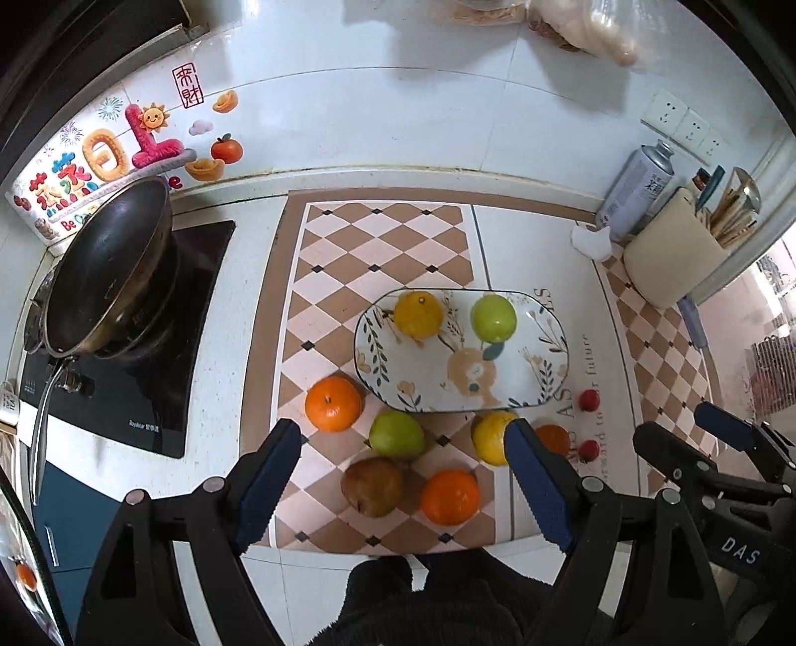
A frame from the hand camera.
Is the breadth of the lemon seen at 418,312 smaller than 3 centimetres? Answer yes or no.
no
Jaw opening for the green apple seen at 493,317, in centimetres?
5.7
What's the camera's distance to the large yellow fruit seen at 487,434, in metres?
0.303
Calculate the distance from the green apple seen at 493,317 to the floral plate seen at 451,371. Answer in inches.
3.3
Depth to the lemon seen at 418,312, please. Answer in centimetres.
34.3
